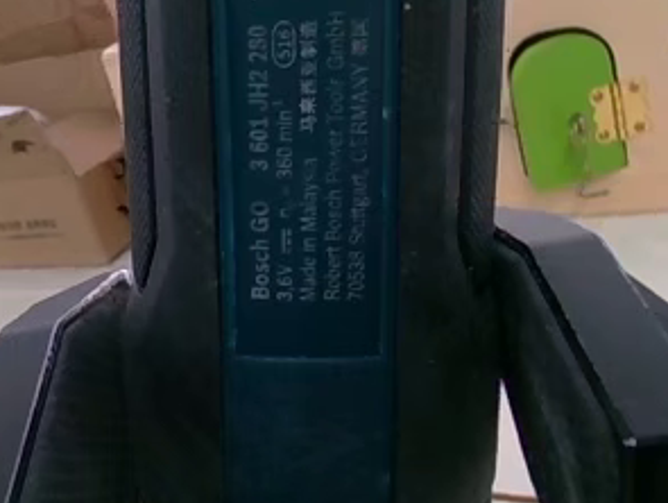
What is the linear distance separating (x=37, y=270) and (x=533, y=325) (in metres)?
0.515

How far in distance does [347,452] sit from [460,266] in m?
0.019

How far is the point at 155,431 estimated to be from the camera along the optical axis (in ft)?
0.275

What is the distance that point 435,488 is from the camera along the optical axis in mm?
85

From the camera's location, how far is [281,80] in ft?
0.229

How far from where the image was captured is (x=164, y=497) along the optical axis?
0.086m

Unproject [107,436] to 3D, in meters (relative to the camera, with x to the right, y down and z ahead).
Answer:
(-0.021, 0.018, 0.082)

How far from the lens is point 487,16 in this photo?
74 mm

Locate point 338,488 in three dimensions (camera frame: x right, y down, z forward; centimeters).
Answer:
(0.0, 2.2, 8.2)

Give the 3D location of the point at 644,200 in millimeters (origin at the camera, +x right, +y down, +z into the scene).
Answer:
(144, -24, 433)

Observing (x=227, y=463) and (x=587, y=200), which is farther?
(x=587, y=200)

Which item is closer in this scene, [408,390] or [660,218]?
[408,390]

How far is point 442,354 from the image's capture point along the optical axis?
0.080 metres

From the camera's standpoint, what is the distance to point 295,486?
0.081 m

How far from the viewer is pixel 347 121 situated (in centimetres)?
7.1

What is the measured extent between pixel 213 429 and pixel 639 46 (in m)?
0.370

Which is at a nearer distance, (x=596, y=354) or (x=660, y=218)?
(x=596, y=354)

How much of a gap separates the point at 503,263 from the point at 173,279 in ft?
0.099

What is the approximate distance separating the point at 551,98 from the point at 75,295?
36.0 cm

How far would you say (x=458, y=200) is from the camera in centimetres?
7.7

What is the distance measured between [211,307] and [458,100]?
0.089 feet
